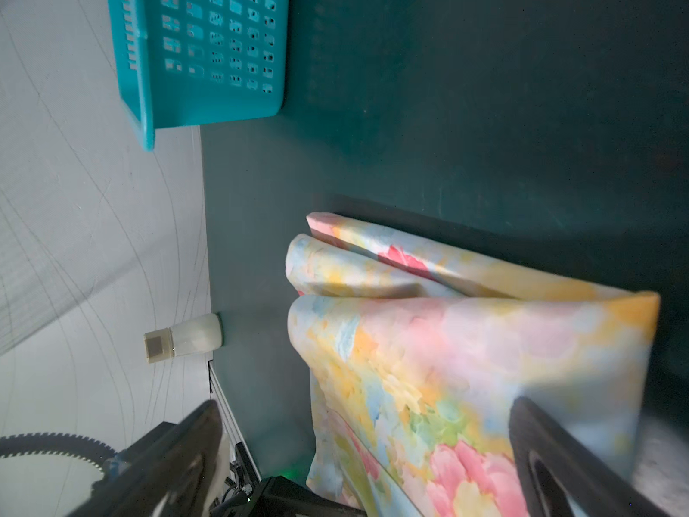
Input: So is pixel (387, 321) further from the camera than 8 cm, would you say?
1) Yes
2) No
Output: 1
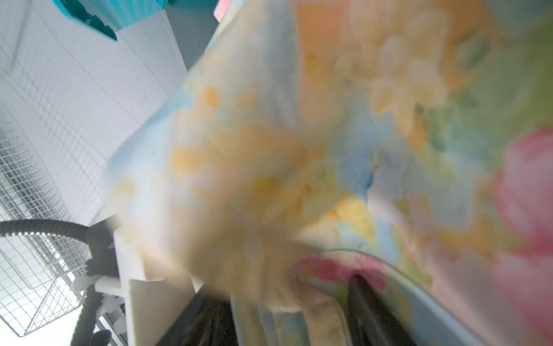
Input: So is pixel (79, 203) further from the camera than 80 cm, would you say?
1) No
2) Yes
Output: 1
